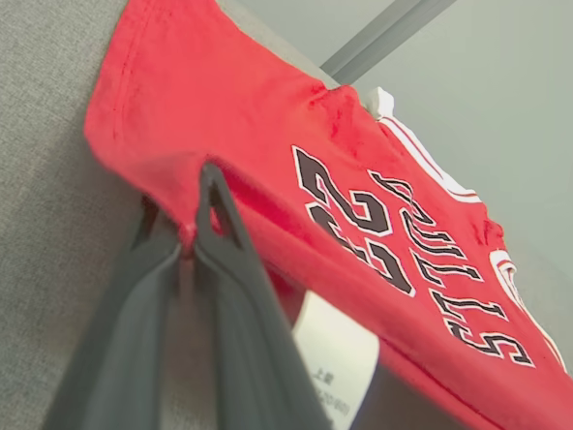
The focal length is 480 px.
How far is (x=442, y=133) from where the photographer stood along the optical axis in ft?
3.043

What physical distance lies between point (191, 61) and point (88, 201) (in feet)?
0.410

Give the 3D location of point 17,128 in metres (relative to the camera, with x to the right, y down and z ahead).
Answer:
(-0.111, -0.035, 0.179)

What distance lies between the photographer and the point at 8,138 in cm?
17.3

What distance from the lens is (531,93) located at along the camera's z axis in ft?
2.836

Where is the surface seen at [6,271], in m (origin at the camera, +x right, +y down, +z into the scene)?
(-0.098, 0.022, 0.155)

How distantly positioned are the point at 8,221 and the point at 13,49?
0.291 ft

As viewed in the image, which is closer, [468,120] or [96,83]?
[96,83]

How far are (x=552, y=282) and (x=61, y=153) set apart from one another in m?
0.585

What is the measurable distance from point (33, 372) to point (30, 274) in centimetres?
3.3

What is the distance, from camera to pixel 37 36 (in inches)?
8.14

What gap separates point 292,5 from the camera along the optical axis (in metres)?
0.738

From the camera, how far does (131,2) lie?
0.899 ft

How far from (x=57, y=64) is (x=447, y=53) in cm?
73.1

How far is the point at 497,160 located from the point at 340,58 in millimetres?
362

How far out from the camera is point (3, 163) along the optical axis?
168 mm

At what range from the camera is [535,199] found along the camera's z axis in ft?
3.424

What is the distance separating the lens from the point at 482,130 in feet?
3.021

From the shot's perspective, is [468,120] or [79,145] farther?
[468,120]

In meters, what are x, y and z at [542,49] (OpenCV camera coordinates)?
(0.391, -0.258, 0.807)
